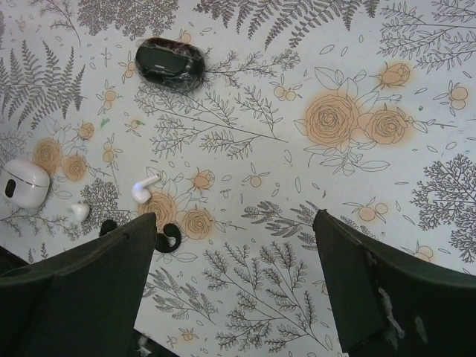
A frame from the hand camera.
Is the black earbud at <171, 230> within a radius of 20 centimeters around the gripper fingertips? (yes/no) Yes.
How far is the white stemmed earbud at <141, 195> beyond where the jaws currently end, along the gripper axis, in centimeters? 8
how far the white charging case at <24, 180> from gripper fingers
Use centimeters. 25
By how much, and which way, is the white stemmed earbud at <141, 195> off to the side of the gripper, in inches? 3 to the left
